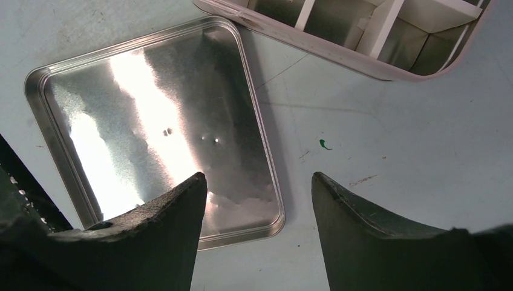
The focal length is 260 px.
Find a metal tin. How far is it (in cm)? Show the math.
Pixel: (144, 105)
Opposite edges: (62, 177), (261, 120)
Span in pixels = √((261 - 62)² + (177 - 120)²) = 207 px
Real span ≈ 18.8 cm
Depth = focal length · real span / span in pixels = 260 · 18.8 / 207 = 23.6 cm
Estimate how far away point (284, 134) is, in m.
0.218
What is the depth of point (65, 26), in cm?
20.9
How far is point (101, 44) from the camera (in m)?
0.210
